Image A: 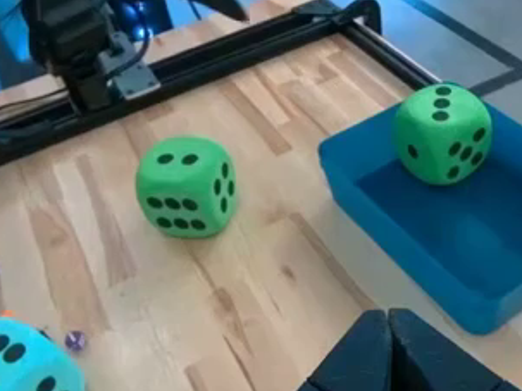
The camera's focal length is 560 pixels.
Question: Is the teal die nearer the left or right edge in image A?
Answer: Left

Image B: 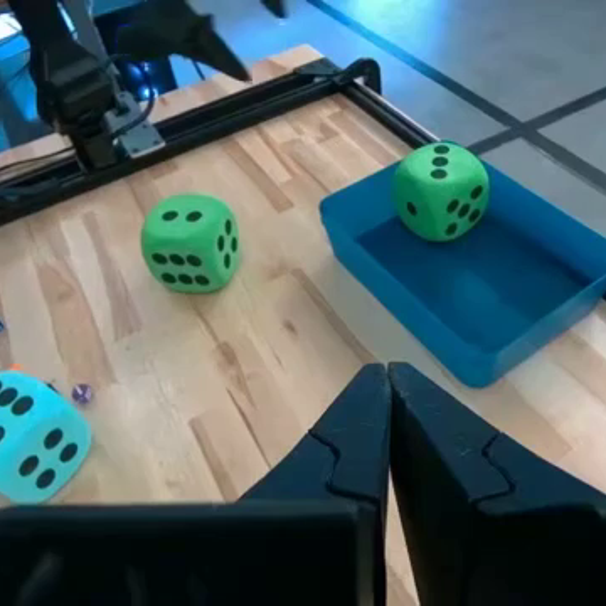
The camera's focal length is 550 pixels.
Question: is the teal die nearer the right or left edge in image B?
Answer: Left

